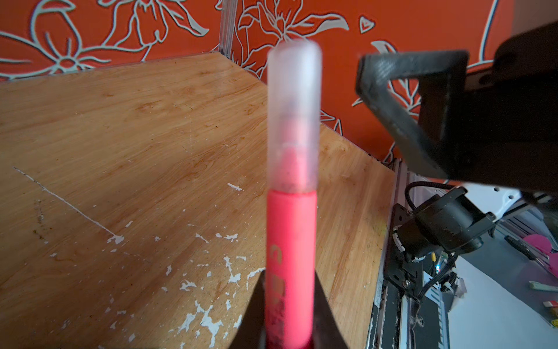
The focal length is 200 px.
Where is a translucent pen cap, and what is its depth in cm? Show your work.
Pixel: (295, 58)
Edges: (267, 116), (319, 116)
Span in the image = 319 - 267 = 52 px
Real span ≈ 1.4 cm
Depth = focal length × real span / span in the image = 200 × 1.4 / 52 = 5.4 cm
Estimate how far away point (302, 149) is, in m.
0.052
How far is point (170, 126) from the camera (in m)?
0.405
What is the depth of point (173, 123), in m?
0.412
